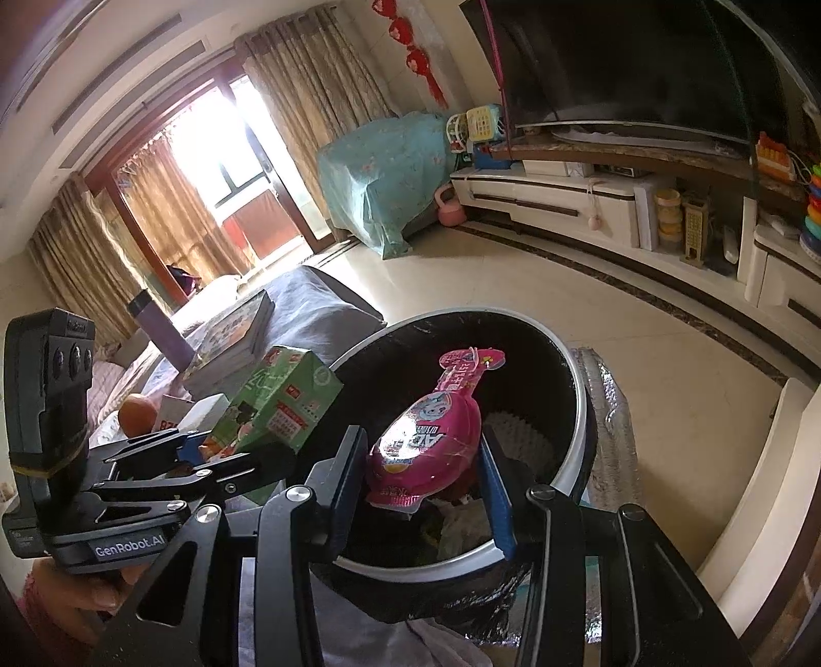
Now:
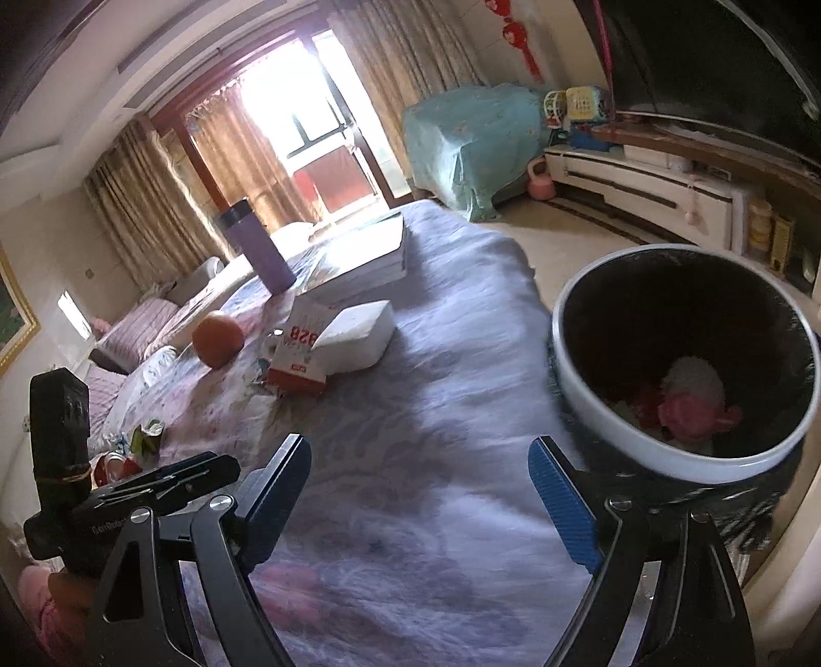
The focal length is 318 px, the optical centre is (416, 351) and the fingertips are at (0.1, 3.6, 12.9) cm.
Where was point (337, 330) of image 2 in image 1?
[185, 424]
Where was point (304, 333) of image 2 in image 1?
[170, 425]
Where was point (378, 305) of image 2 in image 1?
[214, 399]
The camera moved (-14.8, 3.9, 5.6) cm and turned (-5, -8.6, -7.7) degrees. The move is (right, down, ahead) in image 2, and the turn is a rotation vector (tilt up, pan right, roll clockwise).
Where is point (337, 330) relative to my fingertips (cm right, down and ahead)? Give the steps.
Same point in image 1: (185, 424)
Lens distortion: too large to triangulate
Estimated depth ≈ 25.6 cm
Right of the camera ≈ -6.5 cm
Down from the camera ≈ -1.8 cm
From the fingertips = (right, down, depth) - fingertips = (-6.5, -1.8, 25.6) - (0.1, 3.6, 12.9) = (-6.6, -5.4, 12.7) cm
Between the fingers? no
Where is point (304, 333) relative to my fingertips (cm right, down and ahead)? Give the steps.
Same point in image 1: (170, 425)
Lens distortion: too large to triangulate
Estimated depth ≈ 26.2 cm
Right of the camera ≈ -9.7 cm
Down from the camera ≈ -1.6 cm
From the fingertips = (right, down, depth) - fingertips = (-9.7, -1.6, 26.2) - (0.1, 3.6, 12.9) = (-9.8, -5.2, 13.3) cm
Between the fingers? no
